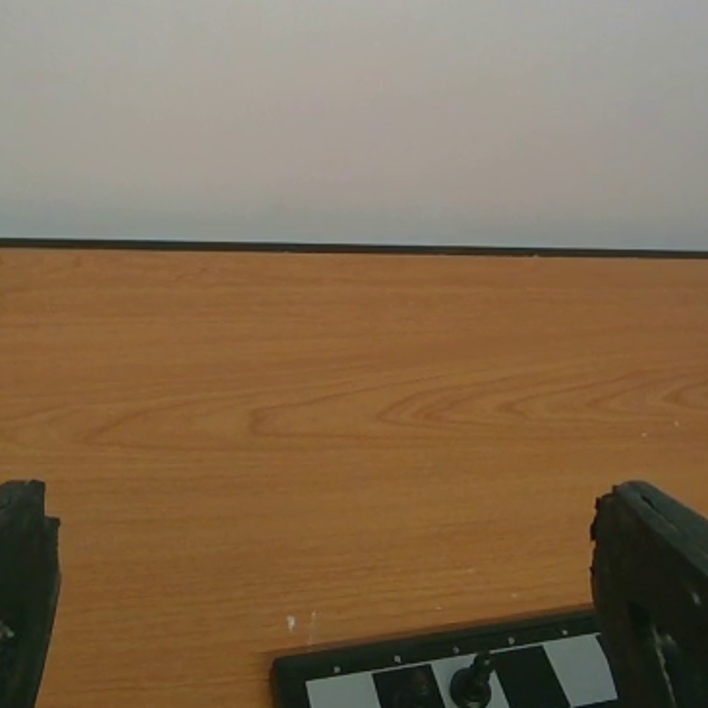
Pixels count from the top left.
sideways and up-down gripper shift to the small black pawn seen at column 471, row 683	7.1 cm right, 26.7 cm down.
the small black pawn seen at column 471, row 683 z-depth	36.1 cm.
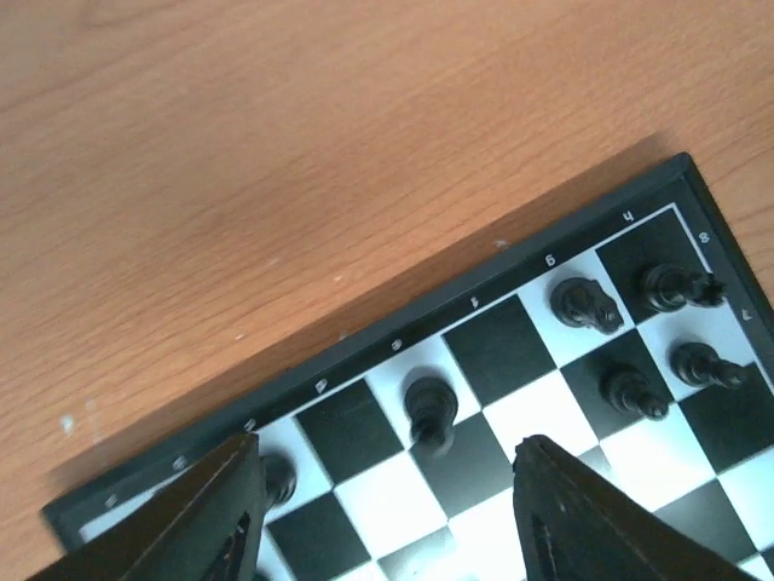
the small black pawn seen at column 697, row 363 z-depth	16.1 cm.
